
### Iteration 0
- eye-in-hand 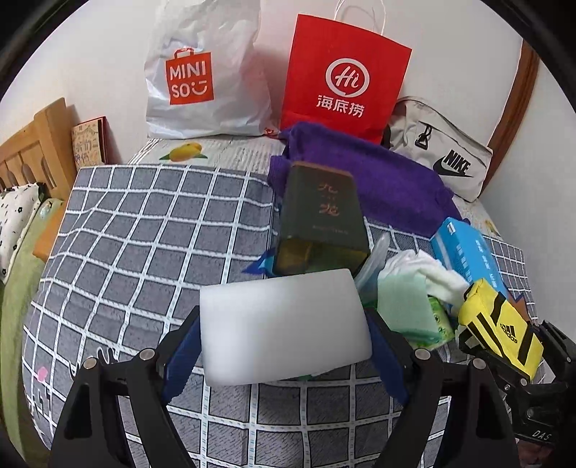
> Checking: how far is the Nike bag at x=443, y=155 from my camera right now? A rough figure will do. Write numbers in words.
Three hundred seventy-six millimetres
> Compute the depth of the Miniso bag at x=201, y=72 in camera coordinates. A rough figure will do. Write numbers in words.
Two hundred forty-two millimetres
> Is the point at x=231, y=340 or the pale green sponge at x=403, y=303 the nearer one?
The point at x=231, y=340

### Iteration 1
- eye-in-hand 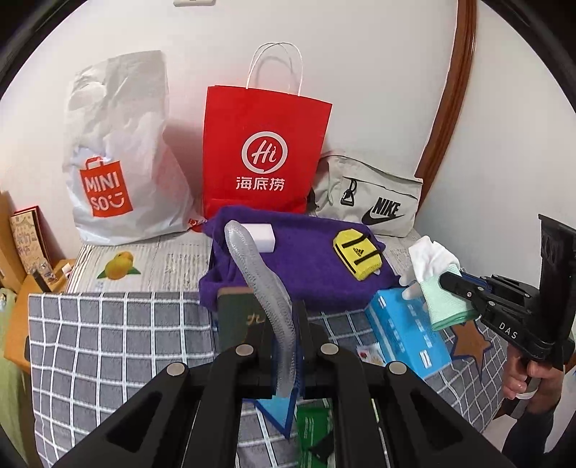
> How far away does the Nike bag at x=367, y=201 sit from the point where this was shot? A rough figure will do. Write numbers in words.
Four hundred eighty-four millimetres

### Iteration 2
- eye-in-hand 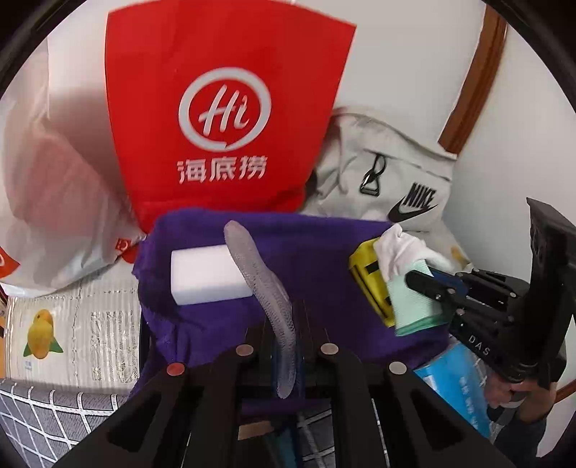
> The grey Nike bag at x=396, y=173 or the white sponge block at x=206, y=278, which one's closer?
The white sponge block
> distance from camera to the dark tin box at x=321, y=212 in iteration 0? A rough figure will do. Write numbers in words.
One hundred ninety-one millimetres

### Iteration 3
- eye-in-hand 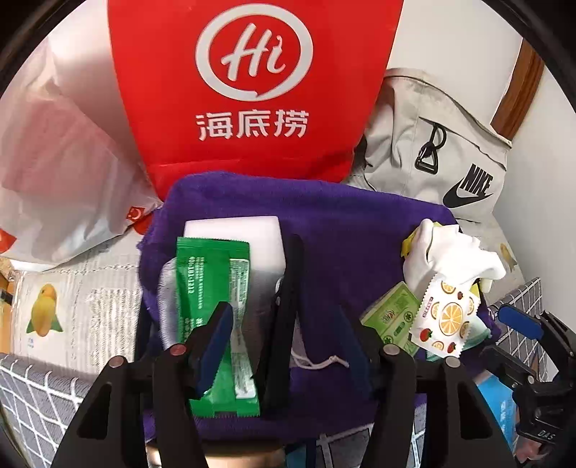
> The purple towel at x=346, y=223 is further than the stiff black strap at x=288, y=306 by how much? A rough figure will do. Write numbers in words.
Seventy millimetres
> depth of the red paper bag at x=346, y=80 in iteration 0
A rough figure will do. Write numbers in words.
Three hundred sixteen millimetres
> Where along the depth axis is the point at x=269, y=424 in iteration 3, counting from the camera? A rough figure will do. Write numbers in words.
One hundred twenty-one millimetres
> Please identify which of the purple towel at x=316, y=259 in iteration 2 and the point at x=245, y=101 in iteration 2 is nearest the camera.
The point at x=245, y=101 in iteration 2
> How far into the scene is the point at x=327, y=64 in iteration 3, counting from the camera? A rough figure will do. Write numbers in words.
One hundred twenty-four millimetres
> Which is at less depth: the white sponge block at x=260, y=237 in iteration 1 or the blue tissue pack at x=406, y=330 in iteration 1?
The blue tissue pack
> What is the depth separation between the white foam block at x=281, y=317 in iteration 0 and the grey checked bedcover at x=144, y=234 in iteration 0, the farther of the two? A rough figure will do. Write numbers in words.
One hundred twenty millimetres
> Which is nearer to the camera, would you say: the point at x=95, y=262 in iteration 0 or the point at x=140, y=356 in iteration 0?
The point at x=140, y=356 in iteration 0
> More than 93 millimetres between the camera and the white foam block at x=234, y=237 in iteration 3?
Yes
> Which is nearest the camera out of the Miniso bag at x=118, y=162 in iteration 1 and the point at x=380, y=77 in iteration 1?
The Miniso bag at x=118, y=162 in iteration 1
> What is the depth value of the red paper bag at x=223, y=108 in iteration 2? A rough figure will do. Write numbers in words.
One hundred sixty-four millimetres
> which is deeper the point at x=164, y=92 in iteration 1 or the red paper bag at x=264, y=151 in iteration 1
The red paper bag at x=264, y=151 in iteration 1
